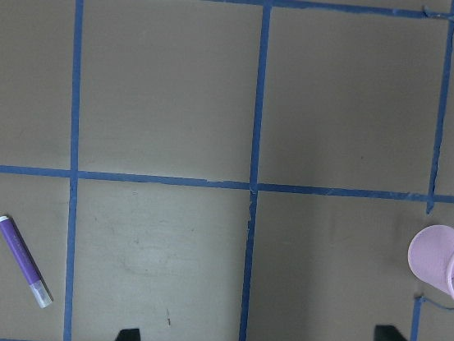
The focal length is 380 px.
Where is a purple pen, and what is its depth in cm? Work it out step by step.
Location: (5, 223)
Edge pixels: (1, 216), (47, 306)
Size in pixels = sqrt((47 - 1)^2 + (306 - 216)^2) = 101 px
Real size: about 13.5 cm
Depth = focal length * real size / size in pixels = 380 * 13.5 / 101 = 50.8 cm
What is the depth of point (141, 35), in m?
0.49
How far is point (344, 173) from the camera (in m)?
0.51
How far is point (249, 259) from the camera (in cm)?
52.0
